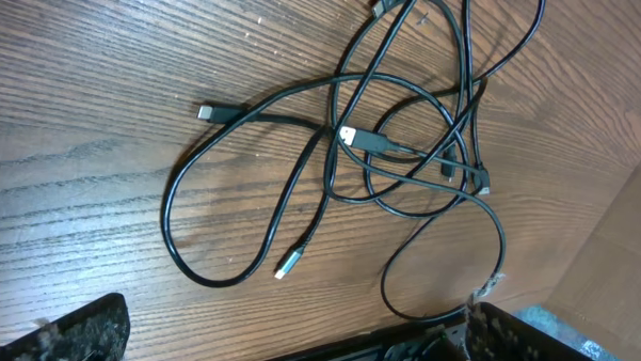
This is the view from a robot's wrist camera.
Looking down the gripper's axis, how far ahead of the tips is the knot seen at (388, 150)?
20.4cm
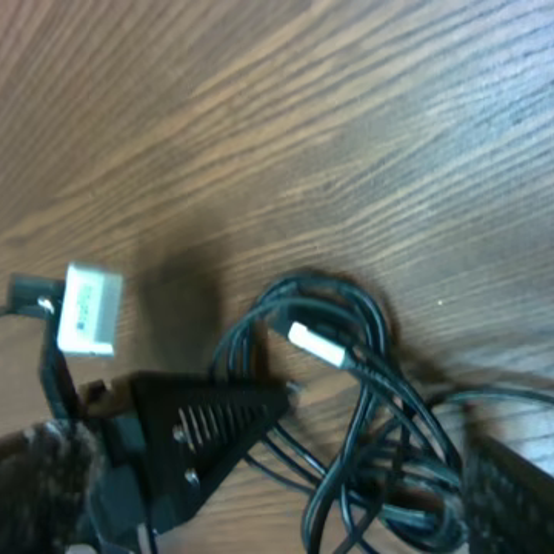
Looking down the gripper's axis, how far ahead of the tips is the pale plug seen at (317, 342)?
13.4cm
